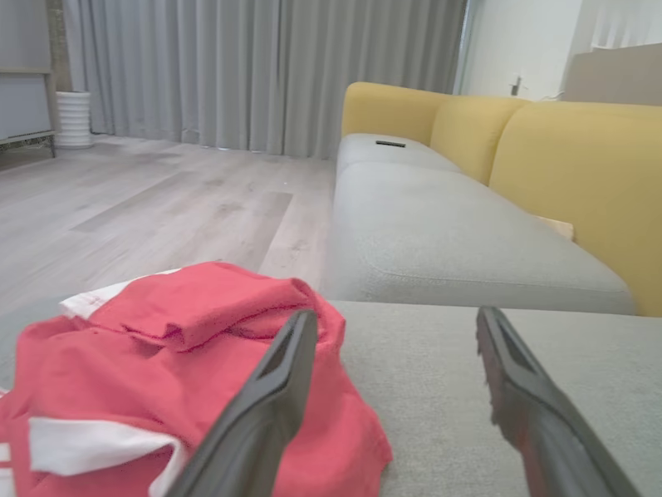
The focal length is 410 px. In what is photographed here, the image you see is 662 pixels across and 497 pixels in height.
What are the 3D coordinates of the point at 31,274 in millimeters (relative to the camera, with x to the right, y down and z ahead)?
(-864, 80, 1293)

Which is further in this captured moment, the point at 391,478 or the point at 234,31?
the point at 234,31

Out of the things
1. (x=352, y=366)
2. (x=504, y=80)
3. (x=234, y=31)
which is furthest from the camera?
(x=234, y=31)

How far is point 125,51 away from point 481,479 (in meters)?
4.168

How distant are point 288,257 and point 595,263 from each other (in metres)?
1.060

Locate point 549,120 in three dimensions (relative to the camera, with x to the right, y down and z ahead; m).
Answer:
(0.702, -0.419, 1.253)

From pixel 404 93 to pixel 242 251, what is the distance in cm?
184.0

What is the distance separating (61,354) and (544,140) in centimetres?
136.7

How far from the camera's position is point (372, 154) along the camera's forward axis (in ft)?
5.958

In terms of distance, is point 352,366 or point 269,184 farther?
point 269,184

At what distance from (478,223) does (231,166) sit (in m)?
2.488

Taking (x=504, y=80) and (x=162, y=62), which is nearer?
(x=504, y=80)

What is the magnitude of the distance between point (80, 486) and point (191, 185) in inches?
94.96

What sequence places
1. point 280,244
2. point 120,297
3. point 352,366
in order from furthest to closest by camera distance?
point 280,244 → point 352,366 → point 120,297

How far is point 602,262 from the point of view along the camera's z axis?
0.858 m

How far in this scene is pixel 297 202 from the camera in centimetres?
233.6

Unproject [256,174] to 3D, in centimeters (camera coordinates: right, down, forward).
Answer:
(-49.8, -50.3, 295.0)

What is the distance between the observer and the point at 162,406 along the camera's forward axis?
18.0cm

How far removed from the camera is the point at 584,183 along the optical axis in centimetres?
98.5

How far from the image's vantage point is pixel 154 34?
3.568 meters

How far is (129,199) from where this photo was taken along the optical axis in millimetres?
2108

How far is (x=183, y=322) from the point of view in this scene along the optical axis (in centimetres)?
22.0

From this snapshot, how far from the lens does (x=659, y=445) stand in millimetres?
261
